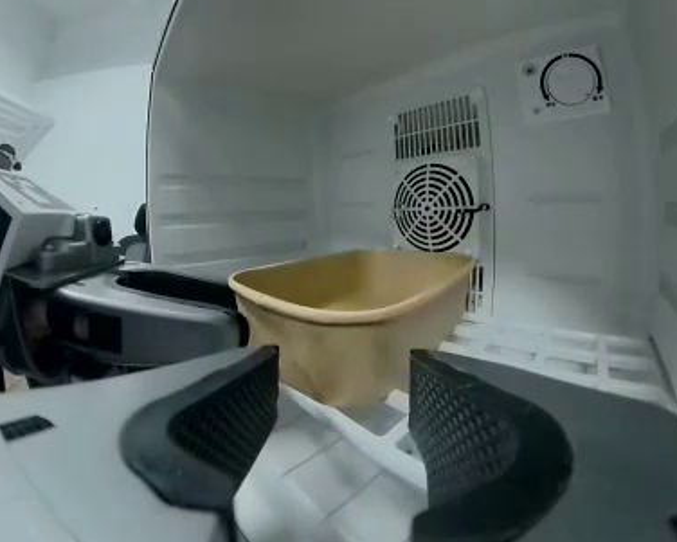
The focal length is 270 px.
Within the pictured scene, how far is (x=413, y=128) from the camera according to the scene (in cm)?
23.6

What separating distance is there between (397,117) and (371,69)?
0.056 meters

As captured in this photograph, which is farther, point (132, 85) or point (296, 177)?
point (132, 85)

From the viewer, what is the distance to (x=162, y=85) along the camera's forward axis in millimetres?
206

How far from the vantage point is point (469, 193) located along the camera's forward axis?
20.5 centimetres

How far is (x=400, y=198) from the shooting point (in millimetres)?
254

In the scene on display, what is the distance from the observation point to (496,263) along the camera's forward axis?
20.6 centimetres

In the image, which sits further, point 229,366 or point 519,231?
point 519,231

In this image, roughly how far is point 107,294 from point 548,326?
0.923 ft

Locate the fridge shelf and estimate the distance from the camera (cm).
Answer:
(559, 352), 14.7 cm

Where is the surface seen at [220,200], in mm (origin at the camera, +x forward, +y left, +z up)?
(275, 129, 74)

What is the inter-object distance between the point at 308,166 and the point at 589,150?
11.90 inches

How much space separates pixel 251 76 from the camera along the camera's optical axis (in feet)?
0.701

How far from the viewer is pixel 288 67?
203 millimetres

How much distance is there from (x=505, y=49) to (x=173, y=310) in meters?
0.288

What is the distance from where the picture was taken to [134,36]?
1705mm

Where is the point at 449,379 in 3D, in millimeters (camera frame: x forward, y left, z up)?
(73, -31, -31)

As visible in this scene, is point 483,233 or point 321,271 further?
point 483,233
